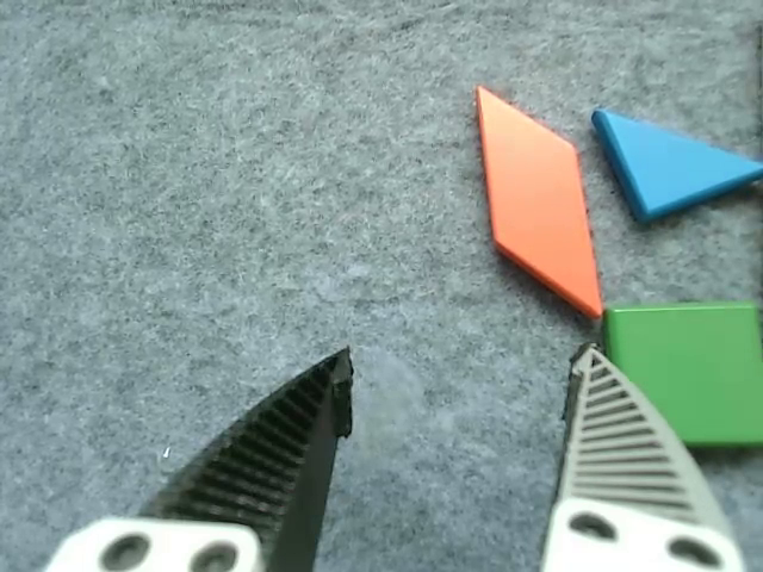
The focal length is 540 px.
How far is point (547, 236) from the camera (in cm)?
14.5
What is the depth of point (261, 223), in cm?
17.2
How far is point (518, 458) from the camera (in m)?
0.144
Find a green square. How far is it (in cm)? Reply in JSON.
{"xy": [693, 356], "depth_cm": 13.2}
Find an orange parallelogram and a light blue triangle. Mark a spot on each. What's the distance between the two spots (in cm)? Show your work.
Orange parallelogram: at (539, 219), depth ≈ 14.6 cm
Light blue triangle: at (669, 172), depth ≈ 14.3 cm
Difference in the image plane ≈ 3.6 cm
Depth difference = 14.6 - 14.3 = 0.3 cm
Distance = √(difference in the image plane² + depth difference²) = √(3.6² + 0.3²) = 3.6 cm
